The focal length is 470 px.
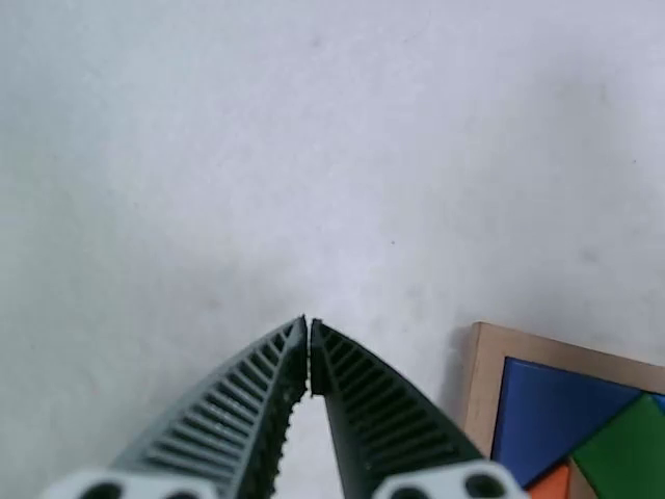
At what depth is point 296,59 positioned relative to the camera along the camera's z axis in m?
0.17

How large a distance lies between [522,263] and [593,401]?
0.162 ft

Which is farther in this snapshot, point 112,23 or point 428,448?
point 112,23

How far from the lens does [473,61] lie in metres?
0.18

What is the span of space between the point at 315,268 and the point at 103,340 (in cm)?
7.2

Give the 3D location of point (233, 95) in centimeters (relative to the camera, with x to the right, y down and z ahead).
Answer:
(-3.2, -5.3, 17.0)

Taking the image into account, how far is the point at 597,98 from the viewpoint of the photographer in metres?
0.18

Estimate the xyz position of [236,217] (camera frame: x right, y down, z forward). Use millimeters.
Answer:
(-29, -9, 162)

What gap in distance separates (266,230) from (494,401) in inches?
3.65

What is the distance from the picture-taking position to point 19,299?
5.97 inches

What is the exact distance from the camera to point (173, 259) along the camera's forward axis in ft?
0.52

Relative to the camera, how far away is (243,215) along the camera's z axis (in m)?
0.16

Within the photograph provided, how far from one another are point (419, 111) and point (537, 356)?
3.73 inches

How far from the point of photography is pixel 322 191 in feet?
0.55

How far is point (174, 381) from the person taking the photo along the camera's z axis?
0.15 m

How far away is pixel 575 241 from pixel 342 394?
115mm

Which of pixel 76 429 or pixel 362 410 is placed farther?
pixel 76 429

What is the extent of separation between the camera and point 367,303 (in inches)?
6.30

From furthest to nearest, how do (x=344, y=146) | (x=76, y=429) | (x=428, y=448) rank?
1. (x=344, y=146)
2. (x=76, y=429)
3. (x=428, y=448)

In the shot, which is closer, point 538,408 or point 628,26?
point 538,408

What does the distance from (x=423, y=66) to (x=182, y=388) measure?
0.470ft

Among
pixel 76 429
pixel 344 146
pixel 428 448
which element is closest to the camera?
pixel 428 448

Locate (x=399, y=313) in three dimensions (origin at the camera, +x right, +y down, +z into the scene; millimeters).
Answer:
(26, 24, 160)
